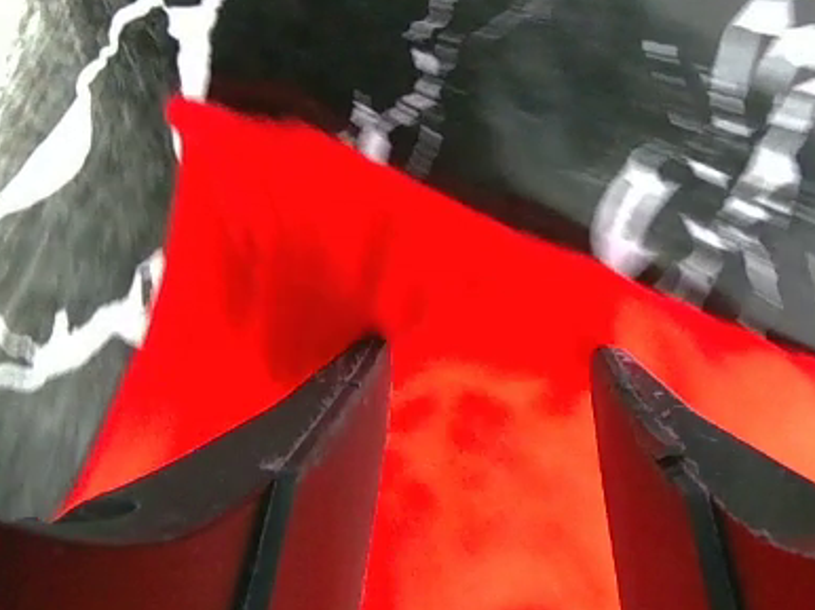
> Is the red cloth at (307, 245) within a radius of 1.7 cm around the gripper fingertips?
No.
